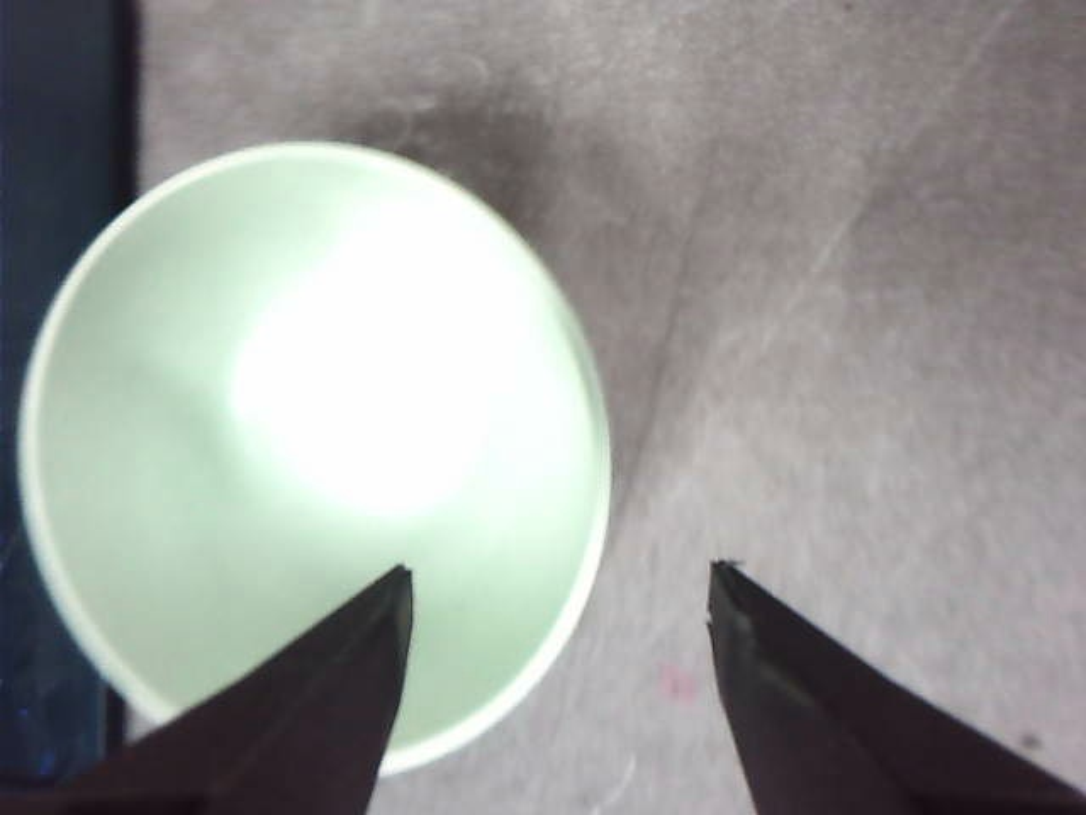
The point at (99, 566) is five centimetres above the table.
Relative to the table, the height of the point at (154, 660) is five centimetres.
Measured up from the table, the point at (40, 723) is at zero centimetres.
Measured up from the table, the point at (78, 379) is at five centimetres.
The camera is twenty-one centimetres above the table.
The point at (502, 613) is three centimetres above the table.
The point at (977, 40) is zero centimetres above the table.
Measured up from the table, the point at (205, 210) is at four centimetres.
